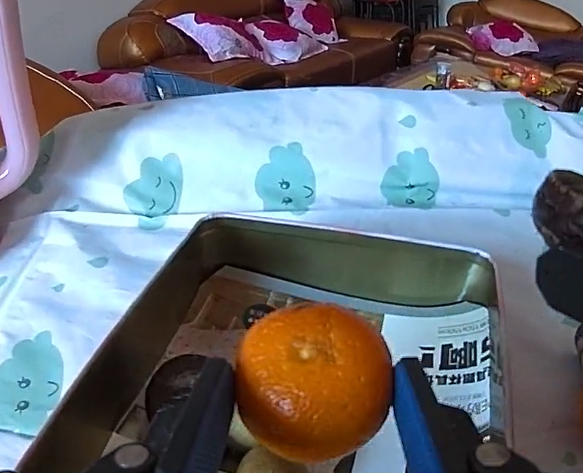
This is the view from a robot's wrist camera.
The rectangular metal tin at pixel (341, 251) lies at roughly 225 mm from the camera.
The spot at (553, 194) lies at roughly 101 mm from the camera.
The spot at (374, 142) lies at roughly 328 mm from the camera.
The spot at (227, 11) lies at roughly 2407 mm from the camera.
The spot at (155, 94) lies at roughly 1229 mm from the camera.
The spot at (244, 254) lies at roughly 245 mm from the camera.
